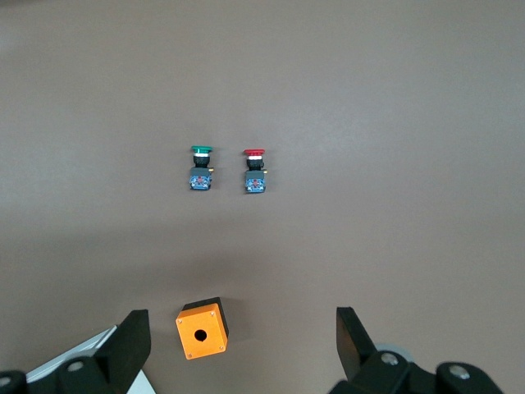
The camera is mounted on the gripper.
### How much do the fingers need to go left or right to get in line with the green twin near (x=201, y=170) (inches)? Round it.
left by 4 inches

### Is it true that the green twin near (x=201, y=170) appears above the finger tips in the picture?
yes

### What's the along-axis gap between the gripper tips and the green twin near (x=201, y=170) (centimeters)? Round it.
41 centimeters

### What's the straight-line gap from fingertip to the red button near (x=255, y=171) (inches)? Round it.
16 inches

